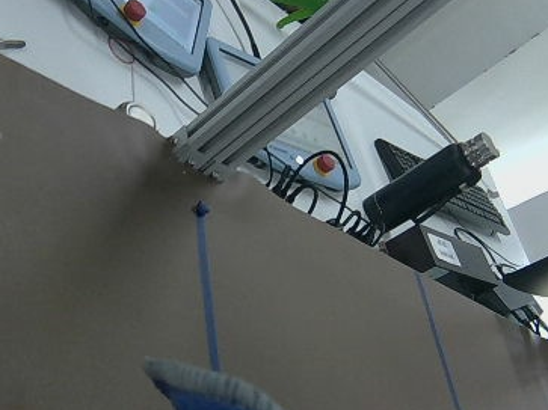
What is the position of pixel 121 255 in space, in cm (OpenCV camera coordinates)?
(-12.3, 4.1, 56.0)

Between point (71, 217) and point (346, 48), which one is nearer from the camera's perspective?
point (71, 217)

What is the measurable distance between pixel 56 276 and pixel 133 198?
0.427 feet

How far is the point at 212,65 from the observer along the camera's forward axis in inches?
40.38

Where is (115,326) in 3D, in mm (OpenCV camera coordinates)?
(-118, 91, 515)

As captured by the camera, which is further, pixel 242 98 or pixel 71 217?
pixel 242 98

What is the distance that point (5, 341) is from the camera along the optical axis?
1.437ft

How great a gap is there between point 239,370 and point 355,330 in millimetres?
214

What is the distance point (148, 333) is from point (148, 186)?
15.2 cm

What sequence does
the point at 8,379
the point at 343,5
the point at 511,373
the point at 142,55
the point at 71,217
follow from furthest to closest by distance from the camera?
1. the point at 511,373
2. the point at 142,55
3. the point at 343,5
4. the point at 71,217
5. the point at 8,379

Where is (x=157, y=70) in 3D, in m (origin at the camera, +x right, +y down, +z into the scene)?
(-0.160, -0.186, 0.959)

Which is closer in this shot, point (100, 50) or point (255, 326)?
point (255, 326)

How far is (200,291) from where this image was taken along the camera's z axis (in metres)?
0.609

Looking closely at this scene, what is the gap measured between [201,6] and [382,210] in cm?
44.2

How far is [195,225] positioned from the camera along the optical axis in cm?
65.5

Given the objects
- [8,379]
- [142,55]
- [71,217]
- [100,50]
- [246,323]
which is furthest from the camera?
[142,55]

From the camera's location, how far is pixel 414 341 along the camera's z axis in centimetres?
86.2

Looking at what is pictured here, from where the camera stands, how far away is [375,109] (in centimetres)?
152.2

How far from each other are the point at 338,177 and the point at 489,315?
310mm

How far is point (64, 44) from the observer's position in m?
0.834

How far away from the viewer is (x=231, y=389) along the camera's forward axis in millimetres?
166

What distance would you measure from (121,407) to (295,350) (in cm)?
22.7

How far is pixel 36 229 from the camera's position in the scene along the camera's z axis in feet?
1.664
